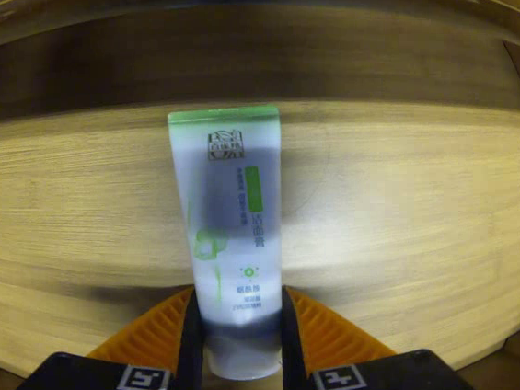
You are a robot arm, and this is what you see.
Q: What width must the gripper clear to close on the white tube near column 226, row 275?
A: Looks like 36 millimetres.
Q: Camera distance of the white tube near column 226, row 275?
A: About 116 millimetres.
